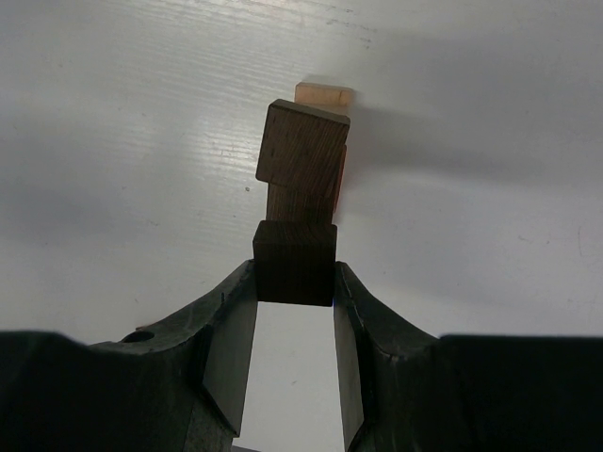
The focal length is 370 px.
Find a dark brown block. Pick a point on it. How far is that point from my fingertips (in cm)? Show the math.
Where the fingertips would meet: at (295, 270), depth ≈ 14.9 cm
Dark brown block: at (294, 253), depth ≈ 13.4 cm
Ahead = object depth - fingertip depth = 13.4 - 14.9 = -1.5 cm
Right of the fingertips ≈ 0.0 cm
Down from the fingertips ≈ -0.8 cm
Straight-line distance = sqrt(ahead^2 + right^2 + down^2) = sqrt((-1.5)^2 + 0.0^2 + (-0.8)^2) = 1.7 cm
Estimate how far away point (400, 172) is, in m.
0.227
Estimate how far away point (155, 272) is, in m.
0.283
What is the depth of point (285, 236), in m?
0.136
